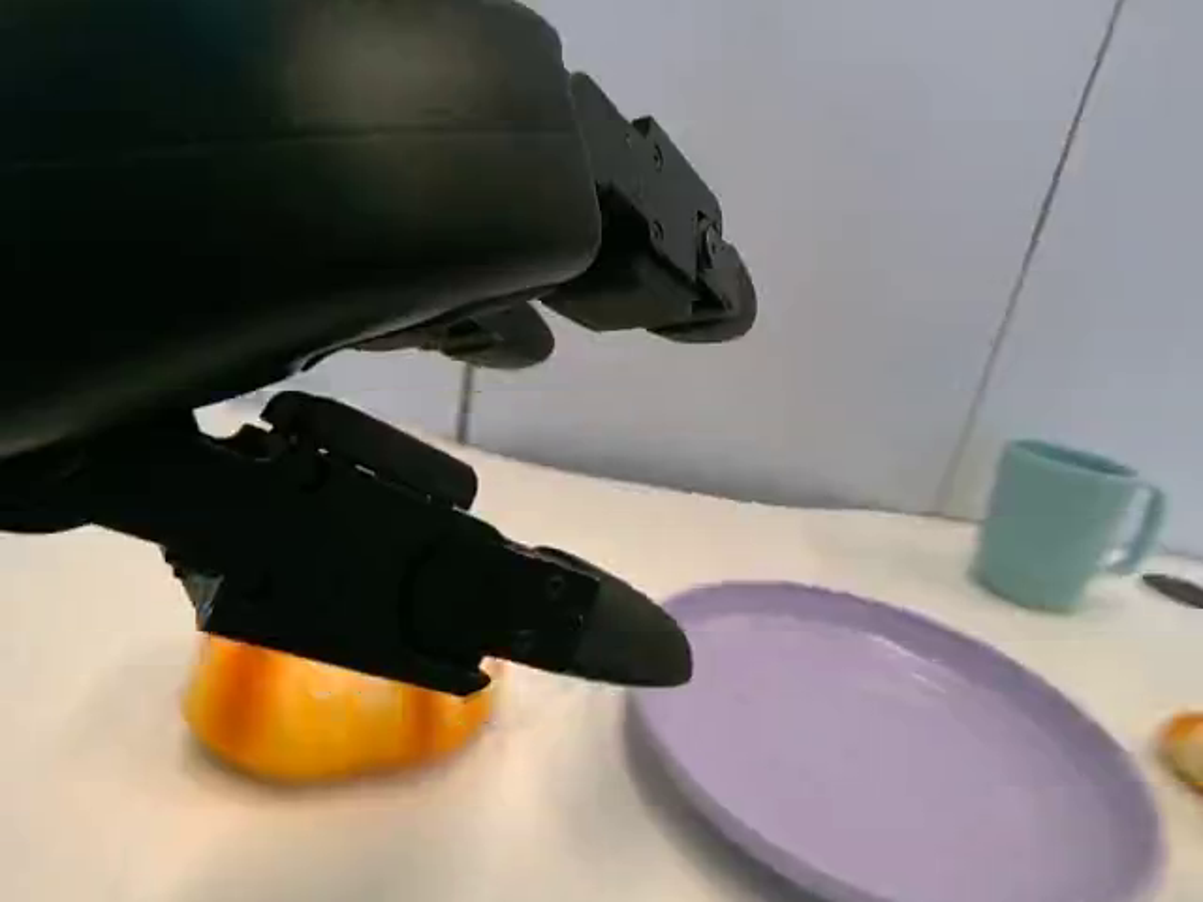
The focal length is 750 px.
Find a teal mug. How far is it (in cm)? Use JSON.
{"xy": [1053, 525], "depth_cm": 45.1}
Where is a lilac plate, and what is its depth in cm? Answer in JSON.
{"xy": [903, 752], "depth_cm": 29.8}
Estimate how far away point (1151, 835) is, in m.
0.252
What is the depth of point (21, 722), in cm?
23.7
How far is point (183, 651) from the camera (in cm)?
28.5
